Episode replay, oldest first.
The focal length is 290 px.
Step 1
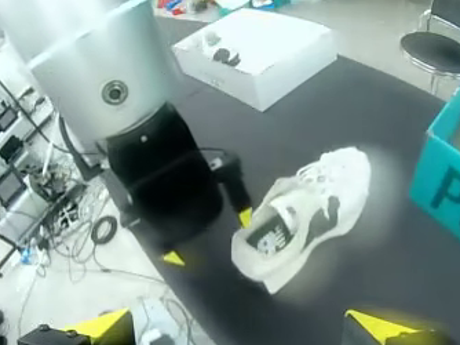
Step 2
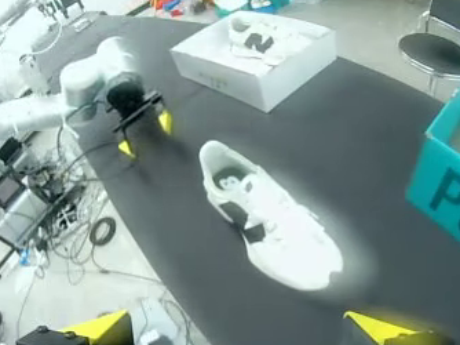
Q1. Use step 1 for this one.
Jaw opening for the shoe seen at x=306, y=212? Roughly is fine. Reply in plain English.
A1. The shoe seen at x=306, y=212 is approximately 0.12 meters in width.

